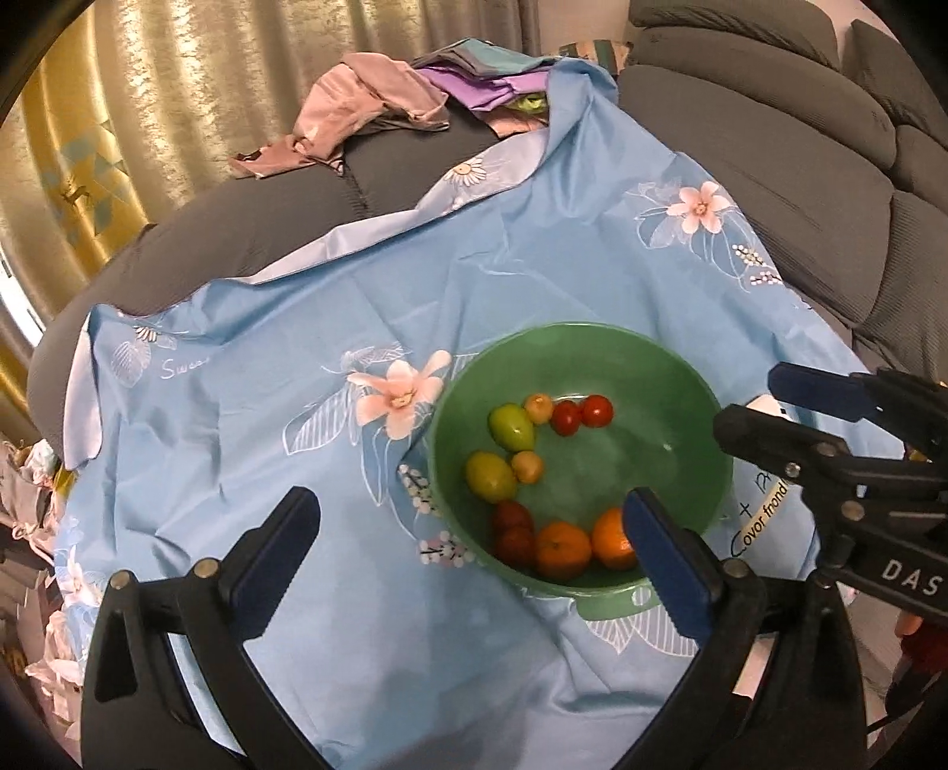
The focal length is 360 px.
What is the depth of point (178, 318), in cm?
37.4
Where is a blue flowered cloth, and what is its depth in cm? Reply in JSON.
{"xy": [307, 372], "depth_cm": 38.6}
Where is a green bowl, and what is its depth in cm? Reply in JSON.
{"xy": [659, 445], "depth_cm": 27.3}
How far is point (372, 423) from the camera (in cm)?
29.9
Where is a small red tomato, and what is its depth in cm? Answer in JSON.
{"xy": [567, 415], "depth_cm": 29.3}
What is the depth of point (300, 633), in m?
0.22
